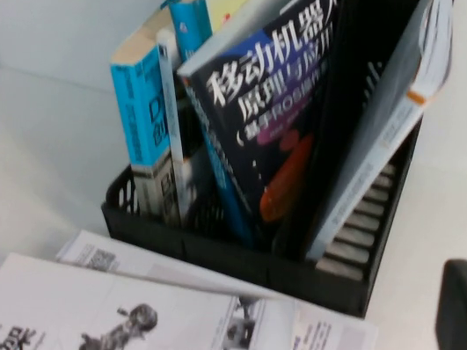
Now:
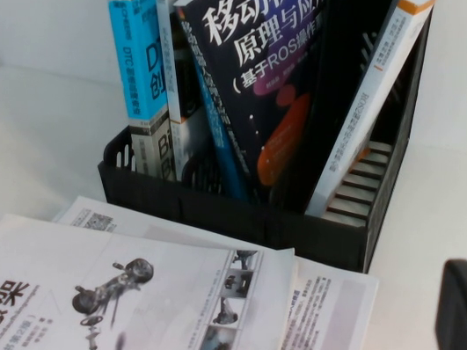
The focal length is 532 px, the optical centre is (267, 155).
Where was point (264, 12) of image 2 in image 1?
[269, 69]
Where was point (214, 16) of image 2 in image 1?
[218, 79]
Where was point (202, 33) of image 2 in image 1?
[206, 98]
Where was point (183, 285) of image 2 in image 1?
[186, 337]
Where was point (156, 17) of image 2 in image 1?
[158, 72]
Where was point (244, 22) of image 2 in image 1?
[248, 81]
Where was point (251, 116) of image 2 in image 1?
[254, 162]
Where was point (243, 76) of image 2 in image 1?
[246, 129]
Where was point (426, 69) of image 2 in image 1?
hidden
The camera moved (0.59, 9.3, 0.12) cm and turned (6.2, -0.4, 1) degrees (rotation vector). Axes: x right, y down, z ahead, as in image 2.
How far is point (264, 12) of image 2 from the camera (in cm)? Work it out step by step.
Same point in image 1: (269, 69)
Lens distortion: small
Without the rotation = (269, 69) rotated by (-6.2, 0.4, -1) degrees = (272, 127)
Disparity in y = 127 - 12 = 115 px
Pixels from centre = 127 - 155 = -28 px
Depth = (focal length × move down - pixels from centre × move ahead) / disparity = (532 × 9.3 - (-28) × 0.12) / 115 = (4947.6 - (-3.36)) / 115 = 4950.96 / 115 = 43.1 cm
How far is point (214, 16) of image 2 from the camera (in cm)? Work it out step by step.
Same point in image 1: (218, 79)
Lens distortion: small
Without the rotation = (218, 79) rotated by (-6.2, 0.4, -1) degrees = (221, 138)
Disparity in y = 138 - 16 = 122 px
Pixels from centre = 138 - 155 = -17 px
Depth = (focal length × move down - pixels from centre × move ahead) / disparity = (532 × 9.3 - (-17) × 0.12) / 122 = (4947.6 - (-2.04)) / 122 = 4949.64 / 122 = 40.6 cm
